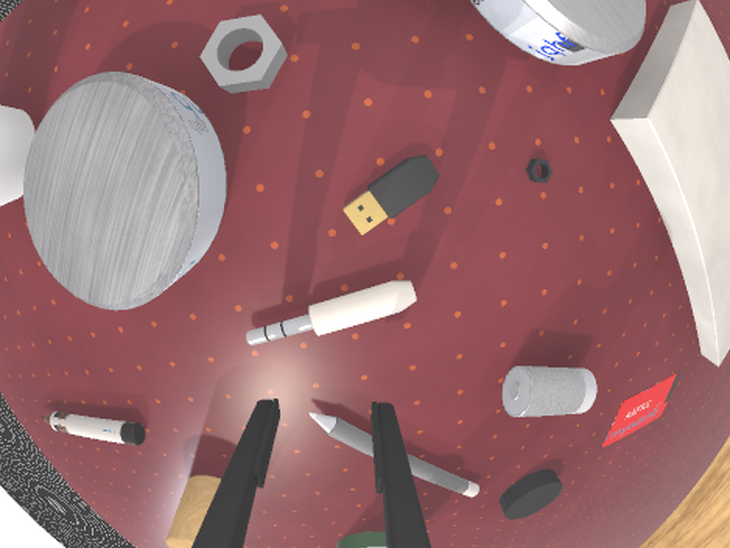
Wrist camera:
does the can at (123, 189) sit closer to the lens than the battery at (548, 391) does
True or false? True
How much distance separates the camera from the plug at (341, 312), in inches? 4.8 inches
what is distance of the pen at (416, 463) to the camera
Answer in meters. 0.163 meters
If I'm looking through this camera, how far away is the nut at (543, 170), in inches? 4.7 inches
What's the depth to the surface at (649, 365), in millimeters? 173 millimeters
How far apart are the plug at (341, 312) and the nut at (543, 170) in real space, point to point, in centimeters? 10.3 centimeters
